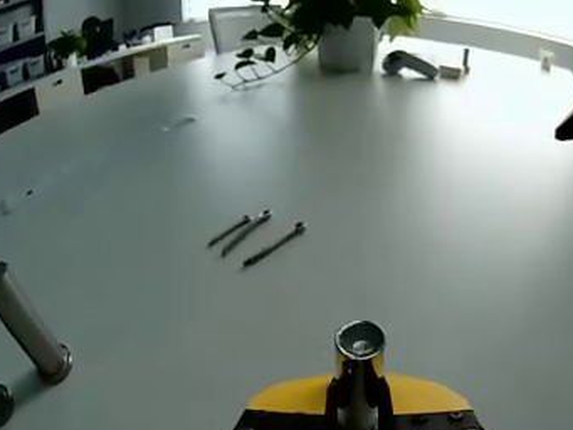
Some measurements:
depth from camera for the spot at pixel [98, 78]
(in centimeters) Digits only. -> 324
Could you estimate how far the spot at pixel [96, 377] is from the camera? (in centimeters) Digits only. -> 15
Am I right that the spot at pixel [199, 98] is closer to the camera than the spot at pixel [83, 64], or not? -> yes
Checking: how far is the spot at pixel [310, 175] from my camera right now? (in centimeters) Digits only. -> 31
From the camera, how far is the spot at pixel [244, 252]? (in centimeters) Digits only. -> 23
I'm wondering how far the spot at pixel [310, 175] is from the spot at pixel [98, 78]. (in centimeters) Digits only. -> 387
